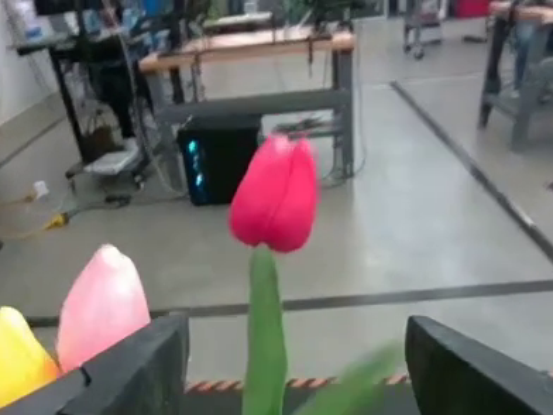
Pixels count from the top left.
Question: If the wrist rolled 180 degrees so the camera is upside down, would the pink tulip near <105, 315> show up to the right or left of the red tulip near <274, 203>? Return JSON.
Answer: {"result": "right"}

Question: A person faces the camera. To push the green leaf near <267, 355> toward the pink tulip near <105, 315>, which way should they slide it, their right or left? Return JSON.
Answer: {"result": "right"}

